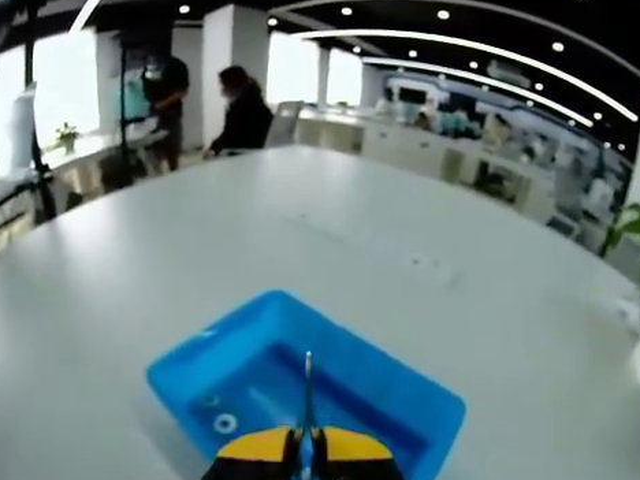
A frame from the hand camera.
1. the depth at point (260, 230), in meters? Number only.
0.431
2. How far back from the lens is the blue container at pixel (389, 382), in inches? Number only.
6.9
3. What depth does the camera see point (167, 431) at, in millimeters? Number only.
151
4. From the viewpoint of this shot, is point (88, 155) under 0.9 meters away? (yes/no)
No
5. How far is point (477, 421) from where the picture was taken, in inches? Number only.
7.0
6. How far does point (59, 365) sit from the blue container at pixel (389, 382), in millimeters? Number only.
298
